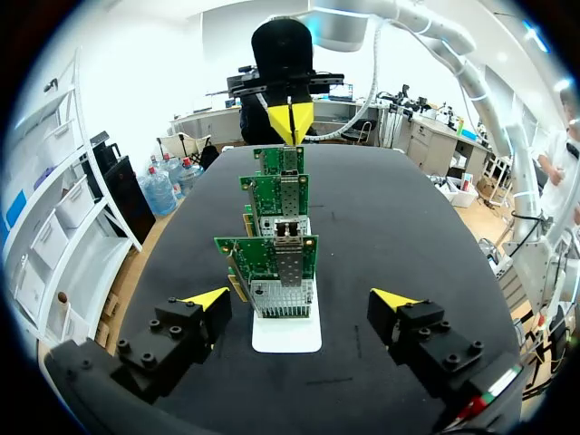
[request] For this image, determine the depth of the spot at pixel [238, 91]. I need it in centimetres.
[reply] 18.8 centimetres
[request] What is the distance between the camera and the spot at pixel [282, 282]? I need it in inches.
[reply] 5.0 inches
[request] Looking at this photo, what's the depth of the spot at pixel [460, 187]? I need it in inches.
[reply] 64.5 inches
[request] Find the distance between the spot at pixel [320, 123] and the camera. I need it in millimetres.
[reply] 2413 millimetres
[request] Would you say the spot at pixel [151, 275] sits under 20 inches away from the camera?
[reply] yep
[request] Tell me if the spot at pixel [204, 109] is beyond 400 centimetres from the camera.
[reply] nope
